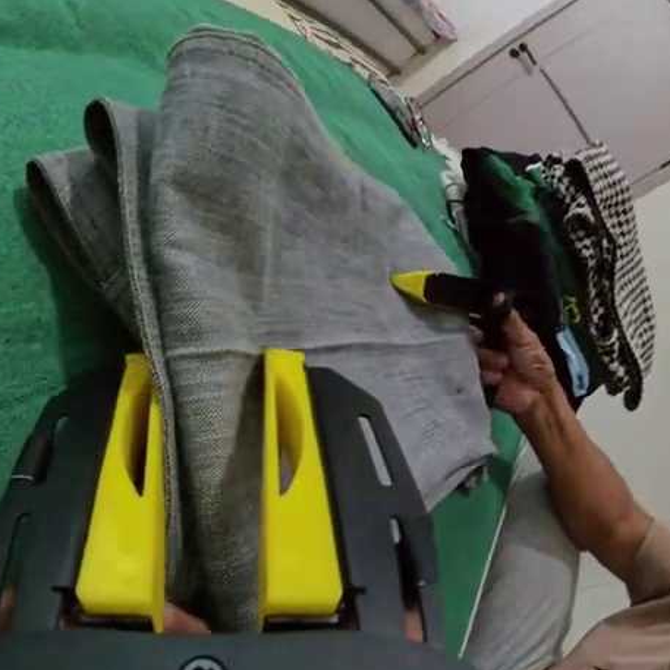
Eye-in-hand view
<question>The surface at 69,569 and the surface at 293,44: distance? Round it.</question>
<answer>Approximately 34 inches</answer>
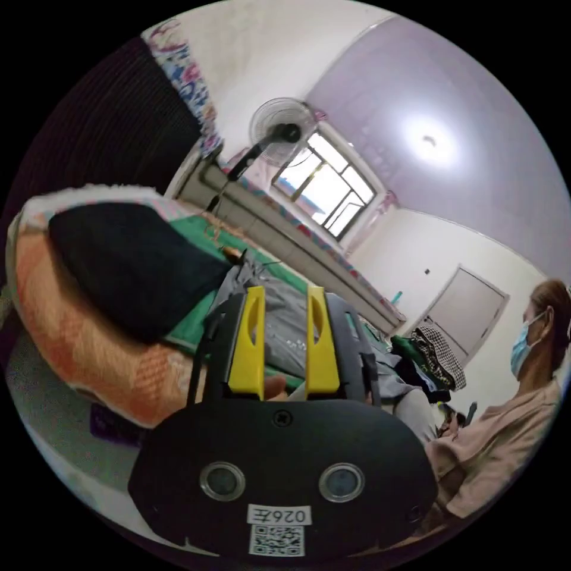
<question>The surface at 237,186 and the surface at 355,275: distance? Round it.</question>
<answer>Approximately 74 inches</answer>
